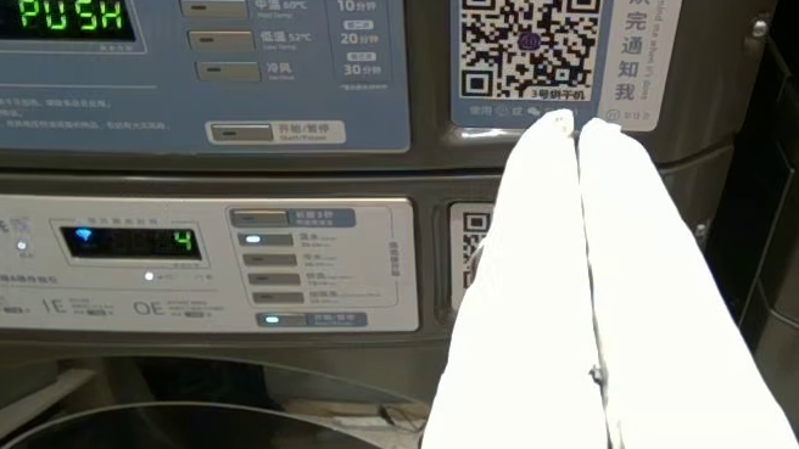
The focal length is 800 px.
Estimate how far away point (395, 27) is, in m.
0.34
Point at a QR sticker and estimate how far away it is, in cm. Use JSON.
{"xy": [531, 20], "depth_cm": 34.7}
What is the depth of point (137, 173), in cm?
39.0
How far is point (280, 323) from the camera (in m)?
0.46
